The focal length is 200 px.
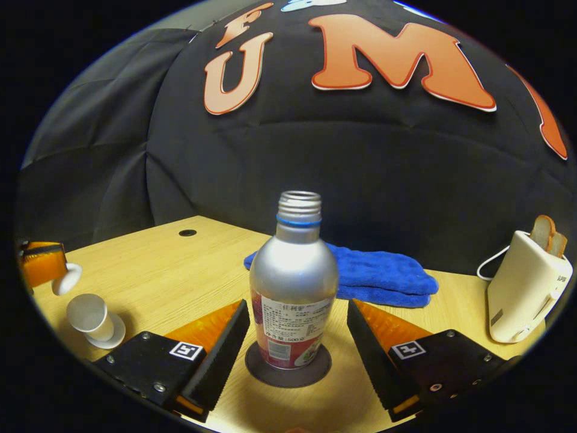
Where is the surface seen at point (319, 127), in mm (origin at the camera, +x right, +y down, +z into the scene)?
(58, -196, 337)

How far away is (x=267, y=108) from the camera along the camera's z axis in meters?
0.368

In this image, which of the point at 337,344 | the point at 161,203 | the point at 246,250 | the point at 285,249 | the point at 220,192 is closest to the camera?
the point at 285,249

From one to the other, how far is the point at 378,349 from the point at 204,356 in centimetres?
9.1

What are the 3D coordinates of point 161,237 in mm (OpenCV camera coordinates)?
(-349, 62, 447)

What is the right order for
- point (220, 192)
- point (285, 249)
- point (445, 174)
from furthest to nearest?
1. point (220, 192)
2. point (445, 174)
3. point (285, 249)

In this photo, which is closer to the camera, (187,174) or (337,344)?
(337,344)

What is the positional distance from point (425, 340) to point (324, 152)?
0.362m

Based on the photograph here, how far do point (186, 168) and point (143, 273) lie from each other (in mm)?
405

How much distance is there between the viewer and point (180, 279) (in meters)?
0.277

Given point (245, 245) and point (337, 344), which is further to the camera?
point (245, 245)

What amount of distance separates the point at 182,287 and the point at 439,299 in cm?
44.0

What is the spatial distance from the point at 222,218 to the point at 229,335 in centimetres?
48.7

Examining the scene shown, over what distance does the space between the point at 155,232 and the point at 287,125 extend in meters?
0.487

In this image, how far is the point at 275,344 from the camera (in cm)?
11.4

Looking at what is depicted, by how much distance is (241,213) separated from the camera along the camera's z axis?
502 millimetres

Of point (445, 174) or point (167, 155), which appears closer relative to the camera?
point (445, 174)

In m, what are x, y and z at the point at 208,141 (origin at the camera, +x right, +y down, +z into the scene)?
(-0.224, -0.237, 0.469)

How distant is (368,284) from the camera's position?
24.8cm

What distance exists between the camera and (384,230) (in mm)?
345

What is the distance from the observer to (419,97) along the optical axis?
0.731 ft

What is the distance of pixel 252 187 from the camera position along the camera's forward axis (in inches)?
17.97

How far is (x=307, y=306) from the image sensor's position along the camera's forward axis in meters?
0.097
